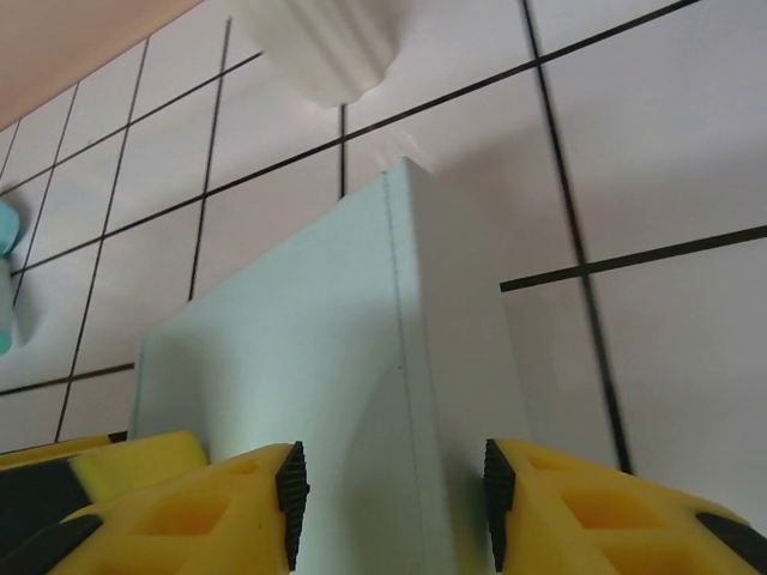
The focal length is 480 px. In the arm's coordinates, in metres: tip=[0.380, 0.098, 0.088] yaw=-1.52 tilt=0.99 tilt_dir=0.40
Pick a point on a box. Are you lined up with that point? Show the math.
Box: pixel (312, 358)
Going straight down, the gripper lands at: (401, 468)
Offset right in the image ≈ -0.028 m
Offset up in the image ≈ 0.029 m
Image right, in the arm's axes = (cos(yaw), sin(yaw)) = (cos(-1.52), sin(-1.52)) = (0.051, -0.999)
Image up, in the arm's axes = (-sin(yaw), cos(yaw)) = (0.999, 0.051)
Move = offset right × image right + offset up × image up = -0.028 × (0.051, -0.999) + 0.029 × (0.999, 0.051) = (0.028, 0.029) m
Target = tip + move = (0.380, 0.098) + (0.028, 0.029) = (0.408, 0.127) m
Length of the move = √(0.028² + 0.029²) = 0.040 m
Lined up (within 0.02 m)? 0.040 ≥ 0.02, so no
